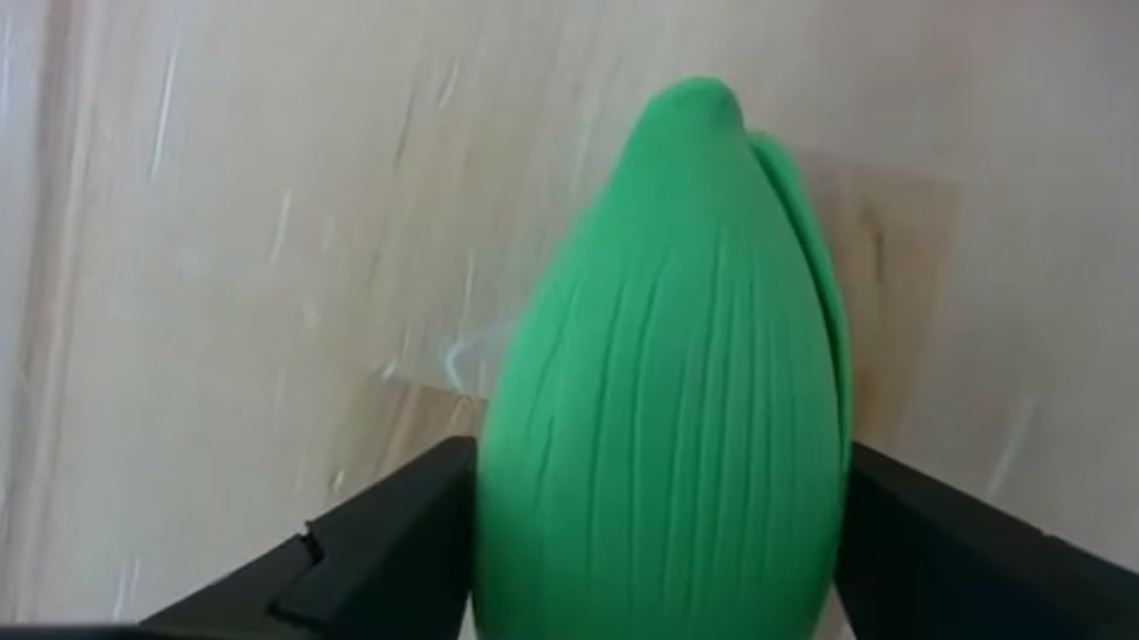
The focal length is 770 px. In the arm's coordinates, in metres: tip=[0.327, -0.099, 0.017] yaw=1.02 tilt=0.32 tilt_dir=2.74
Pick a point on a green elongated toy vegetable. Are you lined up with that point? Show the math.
Green elongated toy vegetable: pixel (670, 425)
Going straight down, the gripper lands at: (649, 471)
Error right in the image: about 0.002 m
Error up in the image: about 0.010 m
Image right, in the arm's axes = (cos(yaw), sin(yaw)) = (cos(1.02), sin(1.02)) = (0.523, 0.852)
Image up, in the arm's axes = (-sin(yaw), cos(yaw)) = (-0.852, 0.523)
Move = error right * image right + error up * image up = 0.002 * (0.523, 0.852) + 0.010 * (-0.852, 0.523) = (-0.007, 0.007) m
New position = tip + move = (0.327, -0.099) + (-0.007, 0.007) = (0.320, -0.092) m
Distance to move = sqrt((-0.007)^2 + 0.007^2) = 0.010 m
Lined up (within 0.02 m)? 0.010 < 0.02, so yes
